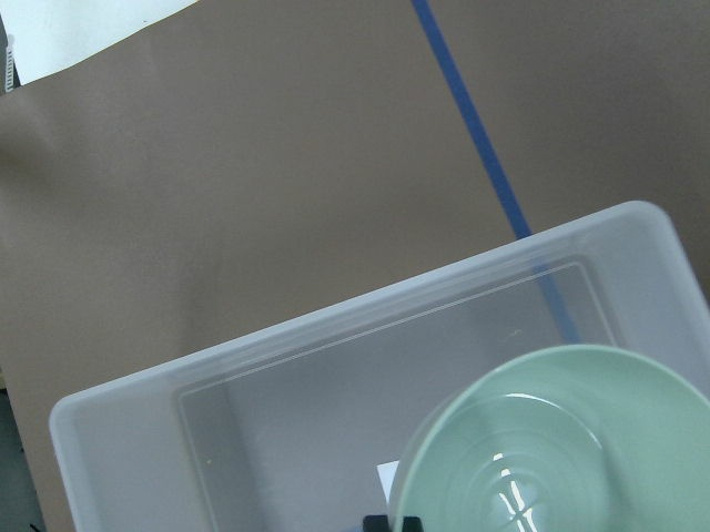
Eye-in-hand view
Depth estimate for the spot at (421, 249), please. about 0.346m
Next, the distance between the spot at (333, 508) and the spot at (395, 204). about 0.206m
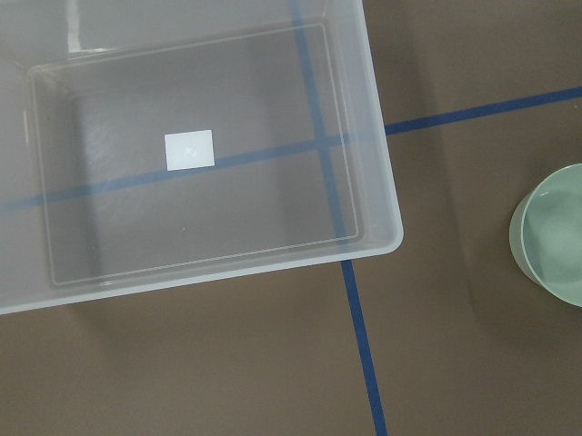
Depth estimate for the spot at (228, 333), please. about 0.385m
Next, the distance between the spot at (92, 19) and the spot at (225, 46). about 0.117m
